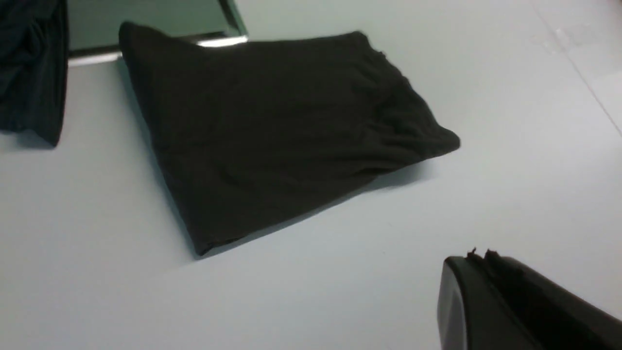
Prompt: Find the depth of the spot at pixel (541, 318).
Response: 9 cm

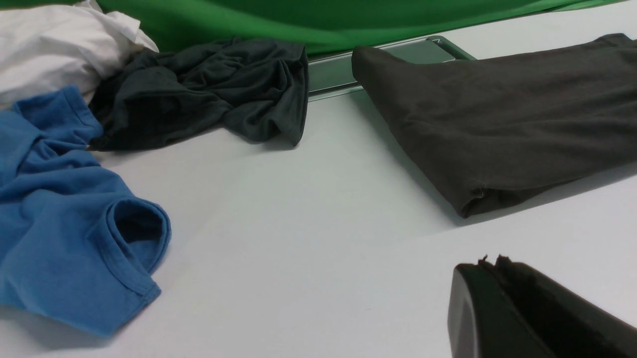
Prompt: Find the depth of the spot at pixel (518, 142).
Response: 36 cm

